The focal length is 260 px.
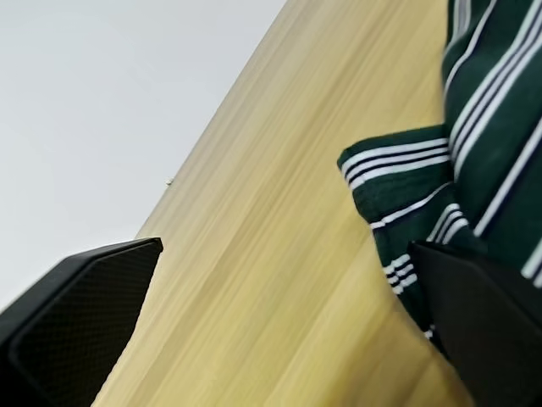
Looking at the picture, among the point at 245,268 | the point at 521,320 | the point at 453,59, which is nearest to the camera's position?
the point at 521,320

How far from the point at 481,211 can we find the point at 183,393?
19.9 cm

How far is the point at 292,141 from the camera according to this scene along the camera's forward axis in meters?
0.246

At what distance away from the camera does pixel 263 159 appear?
0.901 ft

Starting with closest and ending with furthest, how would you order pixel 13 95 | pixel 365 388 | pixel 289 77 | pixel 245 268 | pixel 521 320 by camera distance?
pixel 521 320 < pixel 365 388 < pixel 245 268 < pixel 289 77 < pixel 13 95

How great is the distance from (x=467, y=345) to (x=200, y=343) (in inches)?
6.91

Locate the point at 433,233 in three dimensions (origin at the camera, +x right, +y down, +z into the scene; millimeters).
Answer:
(61, 5, 99)

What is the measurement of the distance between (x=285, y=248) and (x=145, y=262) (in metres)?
0.100

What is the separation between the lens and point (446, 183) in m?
0.107

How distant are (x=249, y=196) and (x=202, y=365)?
0.485 ft

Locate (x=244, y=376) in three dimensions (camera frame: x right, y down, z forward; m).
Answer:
(-0.017, 0.086, 0.142)

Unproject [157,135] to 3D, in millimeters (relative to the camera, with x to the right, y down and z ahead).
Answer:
(-265, -191, 579)

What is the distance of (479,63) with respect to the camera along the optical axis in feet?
0.367

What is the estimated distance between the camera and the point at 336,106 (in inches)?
8.50

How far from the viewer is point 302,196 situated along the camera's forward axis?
0.617ft

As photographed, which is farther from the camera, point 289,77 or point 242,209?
point 289,77

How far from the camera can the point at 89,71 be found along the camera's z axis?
0.499 m

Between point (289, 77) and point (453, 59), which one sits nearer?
point (453, 59)

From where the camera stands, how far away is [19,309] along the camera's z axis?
0.049m

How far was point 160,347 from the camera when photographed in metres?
0.235

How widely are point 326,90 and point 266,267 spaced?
0.180 meters

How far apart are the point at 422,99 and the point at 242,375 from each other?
0.187 metres

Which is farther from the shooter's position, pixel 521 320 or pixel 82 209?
pixel 82 209
